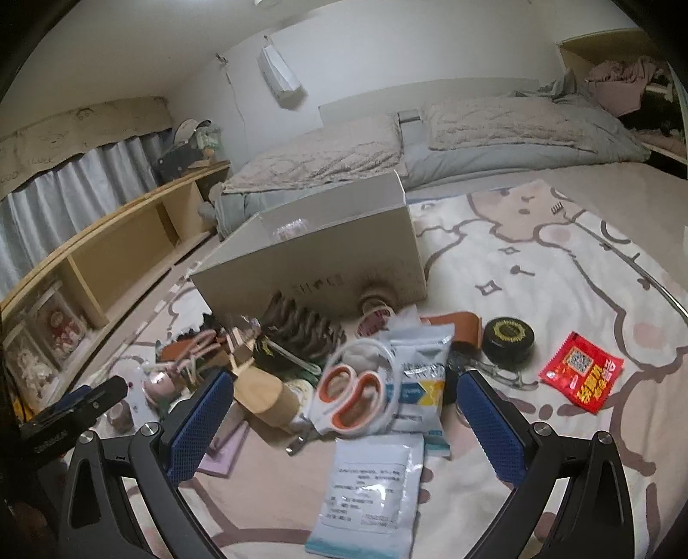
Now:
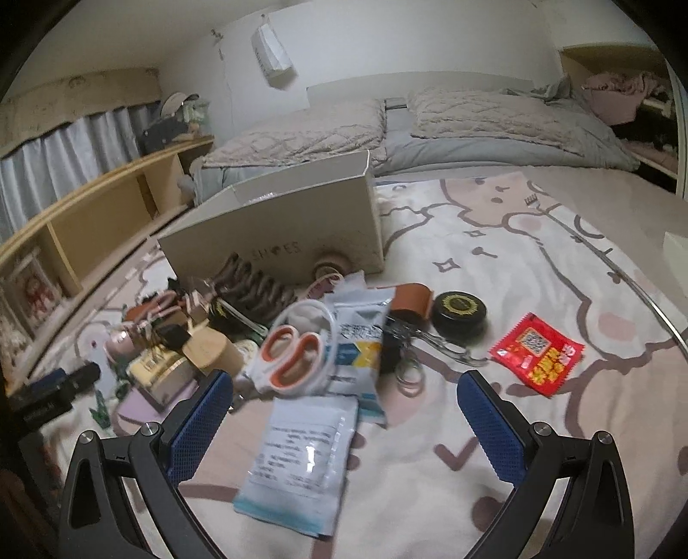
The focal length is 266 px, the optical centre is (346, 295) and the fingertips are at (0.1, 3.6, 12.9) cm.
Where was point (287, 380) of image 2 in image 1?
[347, 420]
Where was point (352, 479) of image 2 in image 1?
[423, 512]
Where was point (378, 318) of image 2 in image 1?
[440, 356]
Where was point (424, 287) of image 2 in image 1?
[472, 315]
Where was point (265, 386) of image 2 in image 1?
[326, 428]
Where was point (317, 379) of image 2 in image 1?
[382, 418]
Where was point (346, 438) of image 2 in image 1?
[416, 474]
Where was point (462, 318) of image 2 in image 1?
[513, 345]
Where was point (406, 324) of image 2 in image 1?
[459, 354]
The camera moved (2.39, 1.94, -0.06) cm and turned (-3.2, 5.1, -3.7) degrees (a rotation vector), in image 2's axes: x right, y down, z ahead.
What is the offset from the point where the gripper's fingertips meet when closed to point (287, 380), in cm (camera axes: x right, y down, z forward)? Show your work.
In image 1: (347, 420)
Lens distortion: too large to triangulate
Depth by eye ≈ 18.7 cm
Right of the camera ≈ -4.4 cm
Down from the camera ≈ 6.3 cm
Offset = (right, down, depth) − fingertips = (-4.4, 6.3, 18.7) − (0.1, 3.6, 12.9) = (-4.5, 2.7, 5.8) cm
Between the fingers? no
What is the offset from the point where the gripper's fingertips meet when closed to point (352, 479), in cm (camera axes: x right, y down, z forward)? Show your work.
In image 1: (423, 512)
Lens distortion: too large to triangulate
Depth by eye ≈ 12.7 cm
Right of the camera ≈ 0.3 cm
Down from the camera ≈ 10.6 cm
Offset = (right, down, depth) − fingertips = (0.3, 10.6, 12.7) − (0.1, 3.6, 12.9) = (0.2, 7.0, -0.2) cm
Between the fingers? no
